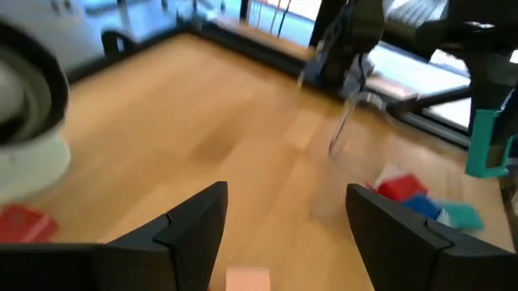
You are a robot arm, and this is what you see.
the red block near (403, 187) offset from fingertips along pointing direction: 22.6 cm
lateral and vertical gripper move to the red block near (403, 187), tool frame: 18.6 cm to the right, 11.9 cm down
